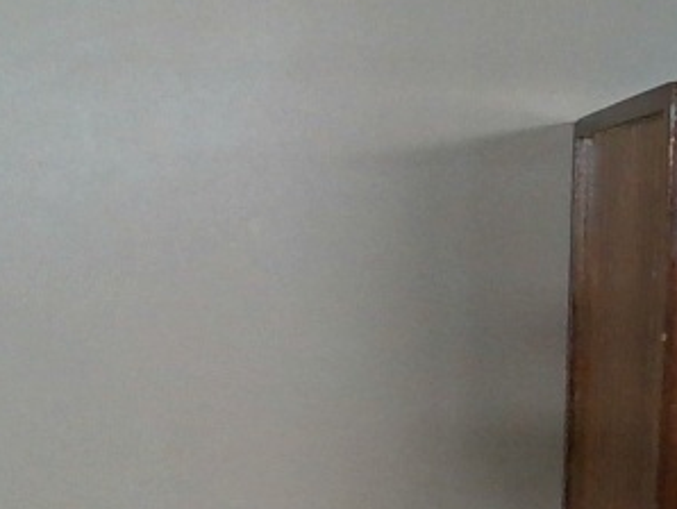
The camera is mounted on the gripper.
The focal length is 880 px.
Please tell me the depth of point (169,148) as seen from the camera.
61.2 cm

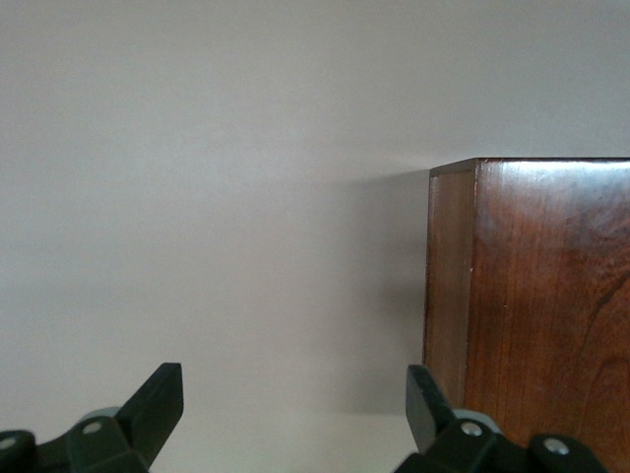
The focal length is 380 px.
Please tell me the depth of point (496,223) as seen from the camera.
38.2 cm

